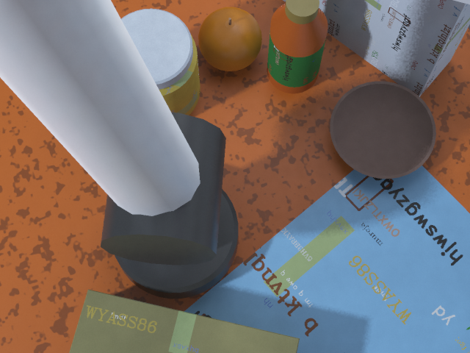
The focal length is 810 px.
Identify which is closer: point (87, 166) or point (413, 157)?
point (87, 166)

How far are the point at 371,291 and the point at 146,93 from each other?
1.247ft

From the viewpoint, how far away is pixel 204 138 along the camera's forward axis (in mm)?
628

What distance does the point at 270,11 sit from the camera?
86.7 centimetres

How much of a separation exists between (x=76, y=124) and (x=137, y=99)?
0.039 metres

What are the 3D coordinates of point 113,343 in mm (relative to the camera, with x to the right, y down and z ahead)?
(-104, 143, 691)

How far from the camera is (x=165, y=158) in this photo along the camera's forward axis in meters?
0.530

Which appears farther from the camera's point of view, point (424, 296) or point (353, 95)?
point (353, 95)

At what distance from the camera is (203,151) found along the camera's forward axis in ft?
2.050

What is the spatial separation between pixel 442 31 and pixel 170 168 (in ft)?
1.014

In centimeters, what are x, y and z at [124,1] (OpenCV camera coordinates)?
(-12.0, -18.9, 87.2)

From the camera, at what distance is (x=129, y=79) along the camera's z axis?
441mm

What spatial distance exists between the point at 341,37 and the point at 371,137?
4.48 inches

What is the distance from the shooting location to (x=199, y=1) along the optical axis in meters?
0.871

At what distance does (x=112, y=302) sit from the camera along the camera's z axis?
70.3cm

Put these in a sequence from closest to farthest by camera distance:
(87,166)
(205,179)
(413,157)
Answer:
(87,166) < (205,179) < (413,157)

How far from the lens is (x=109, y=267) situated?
772 millimetres
